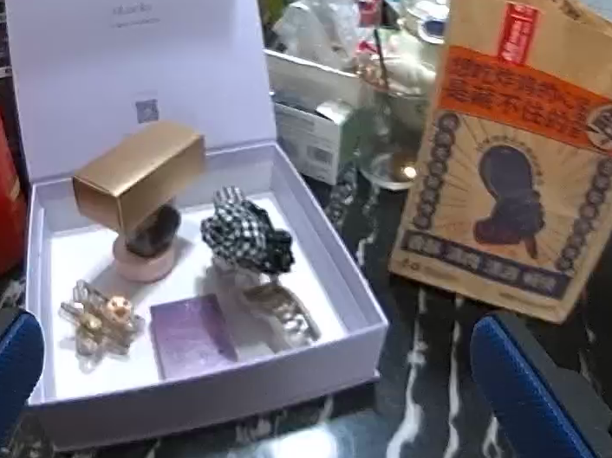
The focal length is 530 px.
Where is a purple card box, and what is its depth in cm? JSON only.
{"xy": [192, 337], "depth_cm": 35.0}
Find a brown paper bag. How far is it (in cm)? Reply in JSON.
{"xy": [520, 164], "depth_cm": 32.6}
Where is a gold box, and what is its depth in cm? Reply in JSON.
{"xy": [139, 185], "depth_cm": 35.7}
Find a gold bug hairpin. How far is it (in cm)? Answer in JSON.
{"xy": [100, 317], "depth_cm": 36.8}
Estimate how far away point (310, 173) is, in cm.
53.1
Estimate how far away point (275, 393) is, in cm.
31.2
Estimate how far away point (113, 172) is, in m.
0.360
